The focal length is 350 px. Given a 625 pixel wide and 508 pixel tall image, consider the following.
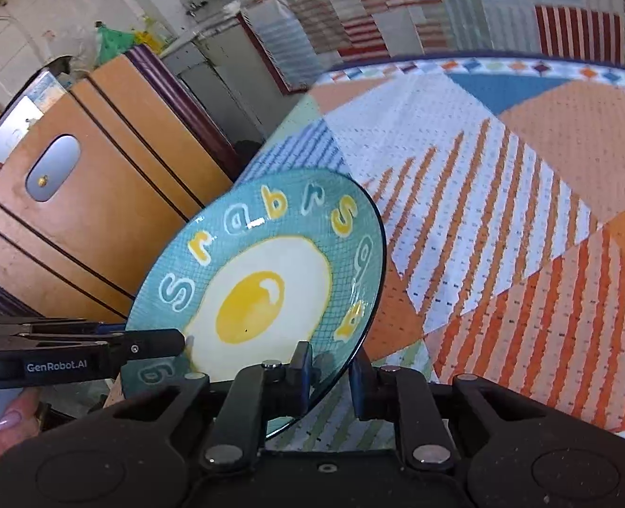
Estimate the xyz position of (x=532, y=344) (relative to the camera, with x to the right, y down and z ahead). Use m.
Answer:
(0.103, 0.041, 0.137)

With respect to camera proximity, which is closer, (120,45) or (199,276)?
(199,276)

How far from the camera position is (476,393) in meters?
0.075

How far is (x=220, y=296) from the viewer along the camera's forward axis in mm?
226

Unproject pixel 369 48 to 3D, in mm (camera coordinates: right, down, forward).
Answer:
(188, -711, 1057)

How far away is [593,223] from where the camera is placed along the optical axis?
5.86 inches

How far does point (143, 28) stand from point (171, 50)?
44.6cm

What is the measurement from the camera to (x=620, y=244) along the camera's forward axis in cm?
13.4

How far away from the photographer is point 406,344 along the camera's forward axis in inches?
6.69

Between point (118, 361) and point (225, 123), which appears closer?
point (118, 361)

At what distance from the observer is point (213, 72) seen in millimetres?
1547

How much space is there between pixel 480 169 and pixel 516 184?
0.028m

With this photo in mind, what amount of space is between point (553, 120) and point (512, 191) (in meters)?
0.081

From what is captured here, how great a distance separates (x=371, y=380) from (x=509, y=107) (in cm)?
24.1

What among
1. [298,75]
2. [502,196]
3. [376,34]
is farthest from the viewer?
[298,75]

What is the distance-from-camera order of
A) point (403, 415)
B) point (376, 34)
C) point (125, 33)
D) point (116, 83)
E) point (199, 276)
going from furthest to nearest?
1. point (125, 33)
2. point (376, 34)
3. point (116, 83)
4. point (199, 276)
5. point (403, 415)

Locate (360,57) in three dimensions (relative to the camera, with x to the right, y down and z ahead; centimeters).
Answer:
(16.4, -70.2, 110.9)

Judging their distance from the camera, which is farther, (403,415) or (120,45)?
(120,45)

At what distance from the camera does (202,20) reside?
5.772 ft

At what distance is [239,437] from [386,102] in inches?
12.19

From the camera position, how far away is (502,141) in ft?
0.692

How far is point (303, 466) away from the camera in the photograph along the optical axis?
5.5 centimetres

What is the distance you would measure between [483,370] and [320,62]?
133.2 cm
